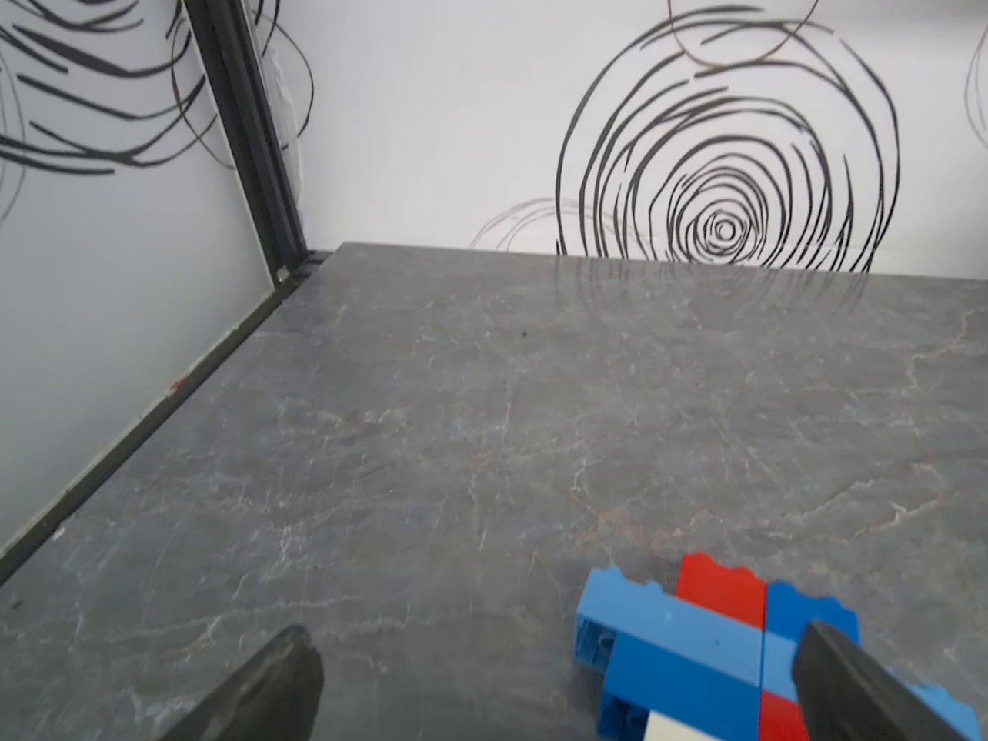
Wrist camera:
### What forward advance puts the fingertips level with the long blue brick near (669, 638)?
Still 5.2 cm.

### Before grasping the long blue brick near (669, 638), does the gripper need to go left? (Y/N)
N

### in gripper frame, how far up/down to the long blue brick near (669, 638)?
The gripper should go 7.0 cm down.

